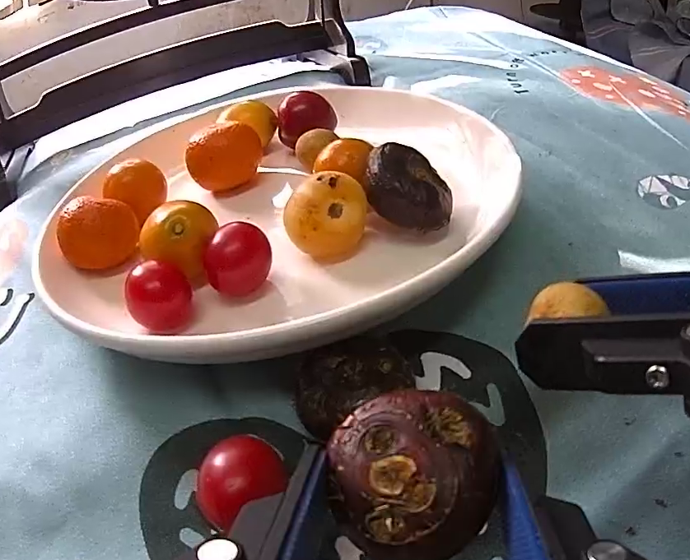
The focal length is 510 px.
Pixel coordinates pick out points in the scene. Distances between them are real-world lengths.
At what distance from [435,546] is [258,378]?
0.356 feet

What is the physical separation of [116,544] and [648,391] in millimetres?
166

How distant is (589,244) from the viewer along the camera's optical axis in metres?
0.233

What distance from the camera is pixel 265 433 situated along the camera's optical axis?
0.562 feet

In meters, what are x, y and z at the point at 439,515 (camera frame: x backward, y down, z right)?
(-0.097, 0.050, 0.019)

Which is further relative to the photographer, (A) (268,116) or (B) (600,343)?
(A) (268,116)

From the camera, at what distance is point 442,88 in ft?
1.343

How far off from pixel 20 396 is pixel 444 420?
193 millimetres

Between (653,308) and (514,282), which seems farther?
(514,282)

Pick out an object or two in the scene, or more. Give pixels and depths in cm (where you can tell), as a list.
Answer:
- pale blue patterned cloth [657, 178]: 27.3 cm
- cherry tomato [242, 478]: 13.3 cm
- dark purple fruit [410, 485]: 10.0 cm
- white plate [477, 203]
- yellow fruit [567, 303]: 12.2 cm

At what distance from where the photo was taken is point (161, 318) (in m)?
0.194

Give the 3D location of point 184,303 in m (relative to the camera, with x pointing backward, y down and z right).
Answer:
(-0.198, 0.009, -0.065)

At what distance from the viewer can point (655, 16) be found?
934 millimetres

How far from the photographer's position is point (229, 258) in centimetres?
20.2

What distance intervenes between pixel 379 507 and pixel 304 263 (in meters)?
0.145

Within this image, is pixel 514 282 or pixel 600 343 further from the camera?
pixel 514 282

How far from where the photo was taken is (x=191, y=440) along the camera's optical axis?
17.1cm

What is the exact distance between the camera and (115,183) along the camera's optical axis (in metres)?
0.260
